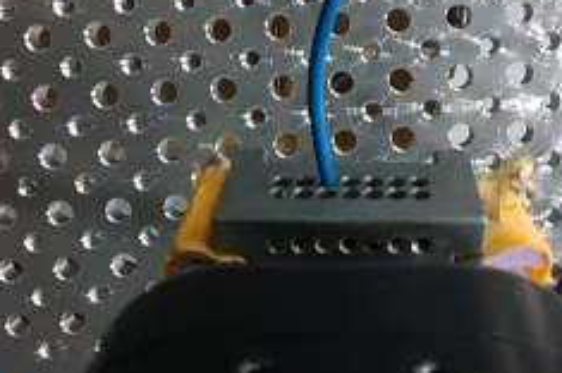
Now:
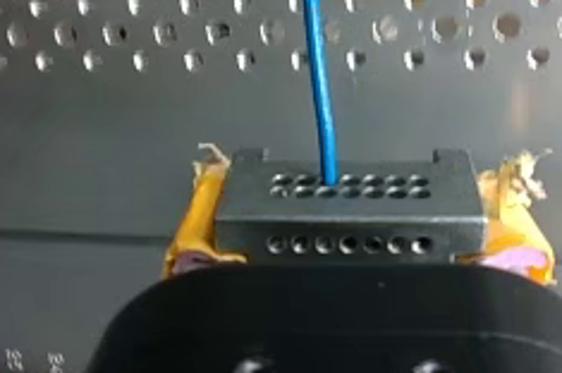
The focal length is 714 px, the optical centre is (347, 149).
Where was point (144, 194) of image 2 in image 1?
out of view
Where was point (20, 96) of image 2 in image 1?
out of view
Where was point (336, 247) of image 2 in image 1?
moved
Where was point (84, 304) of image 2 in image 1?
out of view
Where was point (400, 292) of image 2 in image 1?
on the gripper
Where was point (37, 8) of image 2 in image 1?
out of view
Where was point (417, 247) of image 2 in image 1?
moved
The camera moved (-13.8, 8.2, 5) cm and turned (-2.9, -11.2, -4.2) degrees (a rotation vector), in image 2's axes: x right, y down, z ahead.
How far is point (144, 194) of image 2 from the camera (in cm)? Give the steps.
Match in image 1: out of view, so can't triangulate
Depth ≈ 27.5 cm
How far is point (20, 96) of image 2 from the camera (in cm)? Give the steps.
Match in image 1: out of view, so can't triangulate
Depth ≈ 27.8 cm
